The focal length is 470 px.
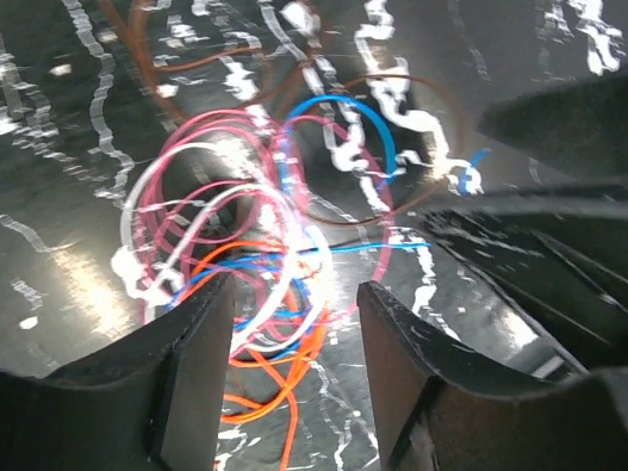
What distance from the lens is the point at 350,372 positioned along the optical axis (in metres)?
0.287

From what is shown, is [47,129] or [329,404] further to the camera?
[329,404]

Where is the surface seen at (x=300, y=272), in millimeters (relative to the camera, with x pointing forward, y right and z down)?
(266, -8, 21)

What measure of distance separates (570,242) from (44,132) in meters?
0.224

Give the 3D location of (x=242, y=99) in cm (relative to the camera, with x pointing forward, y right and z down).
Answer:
(24.0, -3.7, -7.1)

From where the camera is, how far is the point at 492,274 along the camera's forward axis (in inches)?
5.59

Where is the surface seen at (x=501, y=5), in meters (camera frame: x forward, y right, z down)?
(0.269, 0.109, -0.134)

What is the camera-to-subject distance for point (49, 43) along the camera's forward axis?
0.693 feet

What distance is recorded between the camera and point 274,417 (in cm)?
27.8

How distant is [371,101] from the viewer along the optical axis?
25.9 cm

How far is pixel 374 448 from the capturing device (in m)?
0.302

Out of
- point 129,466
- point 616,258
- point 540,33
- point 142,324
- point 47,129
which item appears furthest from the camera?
point 540,33

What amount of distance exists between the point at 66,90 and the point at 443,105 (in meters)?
0.202

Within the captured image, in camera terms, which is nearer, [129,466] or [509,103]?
[129,466]

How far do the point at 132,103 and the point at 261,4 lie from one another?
3.23 inches

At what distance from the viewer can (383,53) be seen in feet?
0.837

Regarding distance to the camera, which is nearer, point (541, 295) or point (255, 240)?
point (541, 295)

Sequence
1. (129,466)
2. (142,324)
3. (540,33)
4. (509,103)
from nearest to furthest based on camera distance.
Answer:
(129,466)
(509,103)
(142,324)
(540,33)

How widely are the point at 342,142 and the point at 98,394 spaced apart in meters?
0.226

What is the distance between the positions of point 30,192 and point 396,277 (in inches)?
7.98

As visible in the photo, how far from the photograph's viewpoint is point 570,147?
0.186 metres

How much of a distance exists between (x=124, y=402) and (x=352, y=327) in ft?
0.770

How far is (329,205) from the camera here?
26.3 centimetres
